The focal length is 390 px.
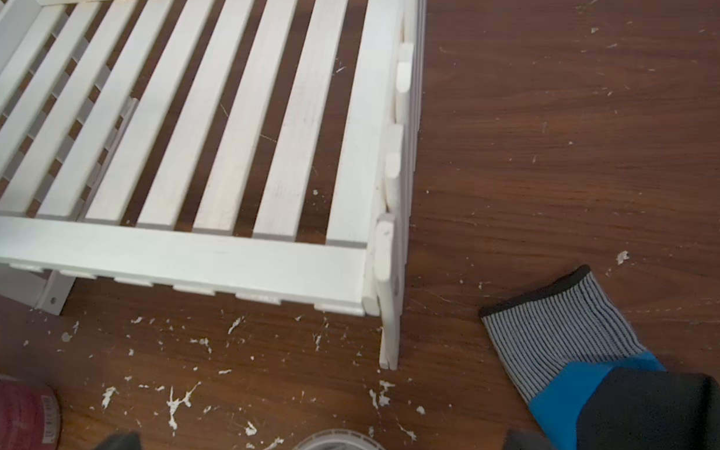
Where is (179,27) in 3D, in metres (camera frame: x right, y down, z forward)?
(-0.123, -0.125, 0.253)

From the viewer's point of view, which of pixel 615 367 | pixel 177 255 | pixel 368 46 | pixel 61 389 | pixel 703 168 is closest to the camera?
pixel 177 255

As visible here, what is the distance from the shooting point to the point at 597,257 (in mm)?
297

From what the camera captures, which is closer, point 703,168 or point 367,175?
point 367,175

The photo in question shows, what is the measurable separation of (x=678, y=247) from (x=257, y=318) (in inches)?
11.65

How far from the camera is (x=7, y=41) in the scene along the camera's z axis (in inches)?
9.89

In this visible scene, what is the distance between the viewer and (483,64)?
0.39 m

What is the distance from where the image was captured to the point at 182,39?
9.76 inches

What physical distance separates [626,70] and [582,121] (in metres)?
0.06

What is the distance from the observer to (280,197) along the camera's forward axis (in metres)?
0.19

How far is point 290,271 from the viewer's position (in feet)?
0.52

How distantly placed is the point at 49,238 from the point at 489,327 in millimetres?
266

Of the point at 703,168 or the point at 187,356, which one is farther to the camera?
the point at 703,168

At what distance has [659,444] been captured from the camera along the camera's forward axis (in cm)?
23.1

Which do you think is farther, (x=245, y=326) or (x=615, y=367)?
(x=245, y=326)

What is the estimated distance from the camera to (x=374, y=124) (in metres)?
0.20

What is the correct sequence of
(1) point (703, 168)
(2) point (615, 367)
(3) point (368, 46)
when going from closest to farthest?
(3) point (368, 46) < (2) point (615, 367) < (1) point (703, 168)

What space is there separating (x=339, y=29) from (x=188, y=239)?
0.15 meters

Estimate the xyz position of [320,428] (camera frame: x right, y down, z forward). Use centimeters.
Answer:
(-2.8, 12.8, 25.9)

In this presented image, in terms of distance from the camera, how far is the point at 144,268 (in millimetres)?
165

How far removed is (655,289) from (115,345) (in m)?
0.40

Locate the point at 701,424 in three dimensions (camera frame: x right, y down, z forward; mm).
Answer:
(179, 99, 232)

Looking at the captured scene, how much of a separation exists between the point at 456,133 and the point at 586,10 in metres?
0.17
